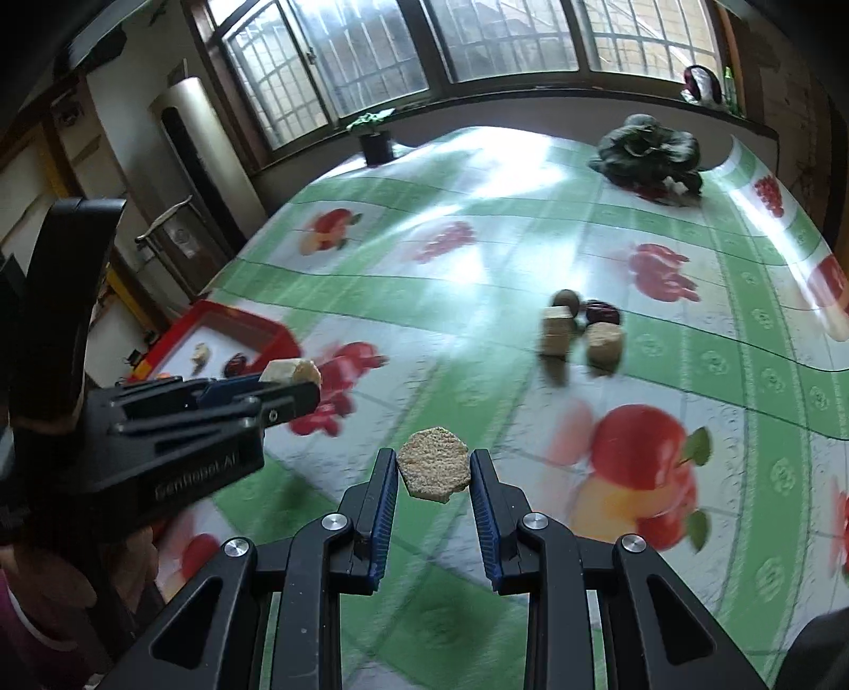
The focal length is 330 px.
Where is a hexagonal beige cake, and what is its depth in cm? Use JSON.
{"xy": [431, 458], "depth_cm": 11.6}
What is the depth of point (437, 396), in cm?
20.3
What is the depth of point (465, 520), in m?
0.150
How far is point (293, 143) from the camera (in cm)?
150.9
